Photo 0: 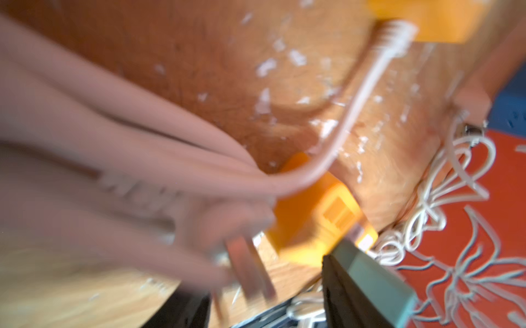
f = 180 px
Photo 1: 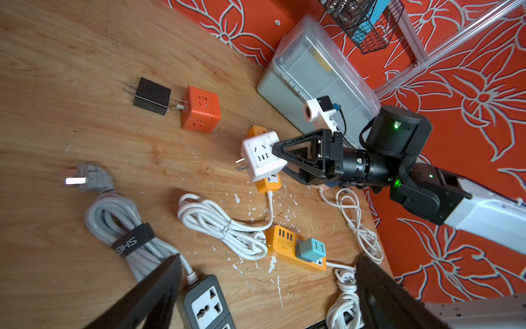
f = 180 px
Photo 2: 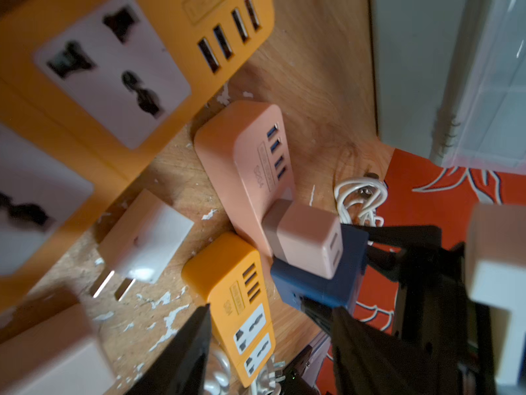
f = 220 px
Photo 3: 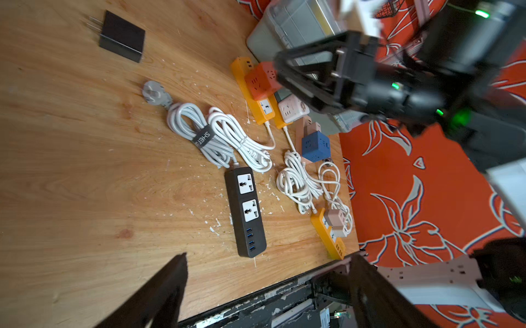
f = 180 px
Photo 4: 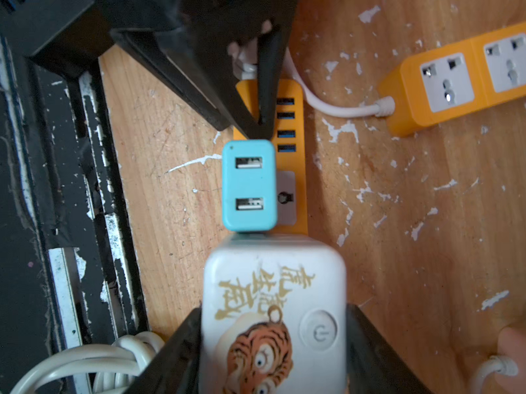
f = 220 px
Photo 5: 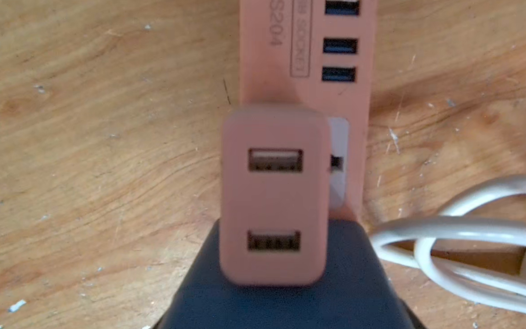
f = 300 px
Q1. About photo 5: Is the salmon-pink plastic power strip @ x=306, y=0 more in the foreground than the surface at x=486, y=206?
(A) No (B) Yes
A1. (B)

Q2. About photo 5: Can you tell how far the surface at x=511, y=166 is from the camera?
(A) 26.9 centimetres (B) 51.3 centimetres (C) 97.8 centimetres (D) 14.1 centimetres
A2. (D)

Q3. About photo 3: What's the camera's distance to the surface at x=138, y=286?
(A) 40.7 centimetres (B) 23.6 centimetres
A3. (B)

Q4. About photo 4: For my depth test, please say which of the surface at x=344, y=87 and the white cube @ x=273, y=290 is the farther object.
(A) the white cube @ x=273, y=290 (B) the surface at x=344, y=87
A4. (B)

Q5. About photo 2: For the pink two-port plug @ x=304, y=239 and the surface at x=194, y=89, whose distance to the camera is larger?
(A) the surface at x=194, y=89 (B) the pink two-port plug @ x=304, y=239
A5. (B)

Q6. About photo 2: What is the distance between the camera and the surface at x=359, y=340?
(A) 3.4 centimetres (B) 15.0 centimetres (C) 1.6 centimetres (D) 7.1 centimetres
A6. (D)

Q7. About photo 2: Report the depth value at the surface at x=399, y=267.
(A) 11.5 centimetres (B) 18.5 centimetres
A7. (B)

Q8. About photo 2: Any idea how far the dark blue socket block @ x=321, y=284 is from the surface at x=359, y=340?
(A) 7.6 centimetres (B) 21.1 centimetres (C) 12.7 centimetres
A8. (A)

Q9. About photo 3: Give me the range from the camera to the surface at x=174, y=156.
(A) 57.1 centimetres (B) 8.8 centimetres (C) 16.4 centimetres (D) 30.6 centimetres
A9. (D)

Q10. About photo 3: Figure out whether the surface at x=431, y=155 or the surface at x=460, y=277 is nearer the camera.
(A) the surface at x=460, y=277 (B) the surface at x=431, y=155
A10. (A)

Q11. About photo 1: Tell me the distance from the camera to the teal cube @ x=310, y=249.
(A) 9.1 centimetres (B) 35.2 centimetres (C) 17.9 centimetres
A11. (B)

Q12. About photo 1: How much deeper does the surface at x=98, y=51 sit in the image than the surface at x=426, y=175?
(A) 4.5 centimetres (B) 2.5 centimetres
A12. (A)

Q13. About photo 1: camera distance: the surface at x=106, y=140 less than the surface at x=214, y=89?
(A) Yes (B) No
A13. (A)

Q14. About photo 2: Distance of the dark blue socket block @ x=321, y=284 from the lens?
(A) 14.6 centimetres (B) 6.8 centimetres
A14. (A)

